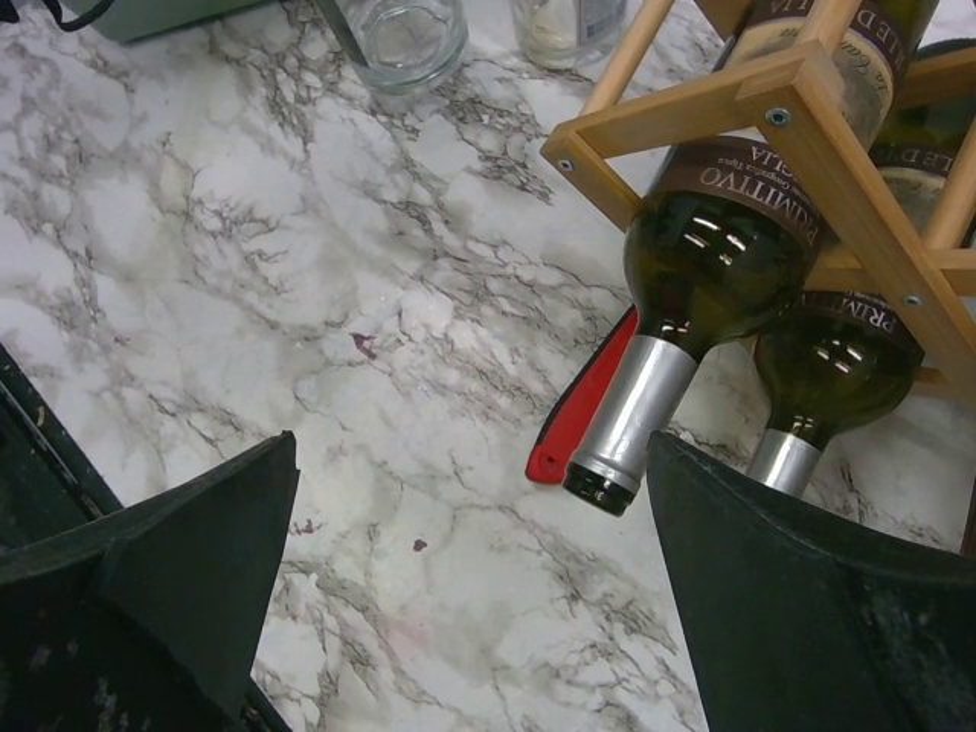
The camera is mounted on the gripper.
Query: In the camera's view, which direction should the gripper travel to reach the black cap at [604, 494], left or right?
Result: Right
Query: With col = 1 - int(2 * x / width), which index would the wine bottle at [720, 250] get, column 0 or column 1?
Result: Column 0
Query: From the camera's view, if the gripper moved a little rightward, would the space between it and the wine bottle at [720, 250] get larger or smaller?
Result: Smaller
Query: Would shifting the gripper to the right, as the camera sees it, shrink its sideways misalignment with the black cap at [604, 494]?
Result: Yes
